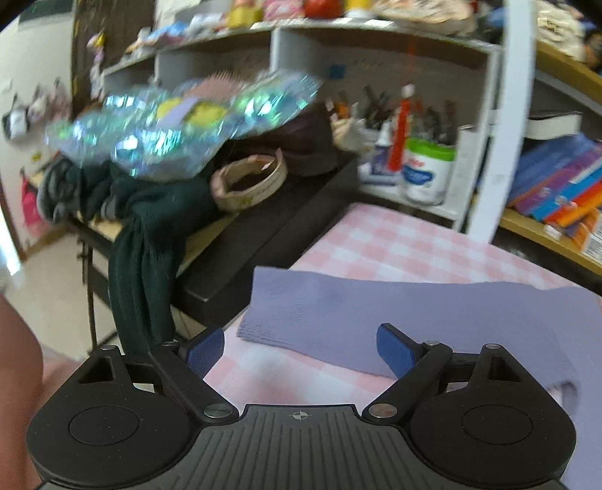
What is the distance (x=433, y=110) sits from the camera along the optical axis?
0.501m

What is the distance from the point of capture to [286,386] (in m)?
0.170

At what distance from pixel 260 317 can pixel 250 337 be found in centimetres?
1.9

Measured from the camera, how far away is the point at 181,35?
18.75 inches

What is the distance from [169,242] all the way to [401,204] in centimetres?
38.5

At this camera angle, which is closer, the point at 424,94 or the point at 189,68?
the point at 424,94

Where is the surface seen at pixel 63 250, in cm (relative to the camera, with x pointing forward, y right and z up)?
(151.4, -175.8, 7.2)

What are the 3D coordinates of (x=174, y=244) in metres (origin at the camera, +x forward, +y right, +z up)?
(0.231, -0.112, 0.014)

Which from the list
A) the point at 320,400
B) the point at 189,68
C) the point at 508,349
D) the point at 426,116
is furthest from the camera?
the point at 189,68

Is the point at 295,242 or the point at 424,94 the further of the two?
the point at 424,94

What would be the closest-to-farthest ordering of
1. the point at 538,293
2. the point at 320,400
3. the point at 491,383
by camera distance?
the point at 491,383 → the point at 320,400 → the point at 538,293

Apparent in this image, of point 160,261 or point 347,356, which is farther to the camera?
point 160,261

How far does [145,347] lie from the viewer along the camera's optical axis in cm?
24.5

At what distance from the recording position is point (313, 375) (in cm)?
17.9

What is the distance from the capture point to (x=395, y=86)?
1.798ft

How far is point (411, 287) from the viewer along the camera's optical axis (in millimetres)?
255

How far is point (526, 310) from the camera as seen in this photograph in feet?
0.714

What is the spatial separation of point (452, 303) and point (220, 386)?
21.0 centimetres

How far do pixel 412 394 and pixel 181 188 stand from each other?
24.3 cm

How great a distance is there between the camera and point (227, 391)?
16.2 cm

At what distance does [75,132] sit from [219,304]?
0.905 ft

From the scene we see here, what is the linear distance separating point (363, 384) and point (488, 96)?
16.88 inches

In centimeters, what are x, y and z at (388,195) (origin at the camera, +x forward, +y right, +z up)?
(47.2, 15.3, 11.3)
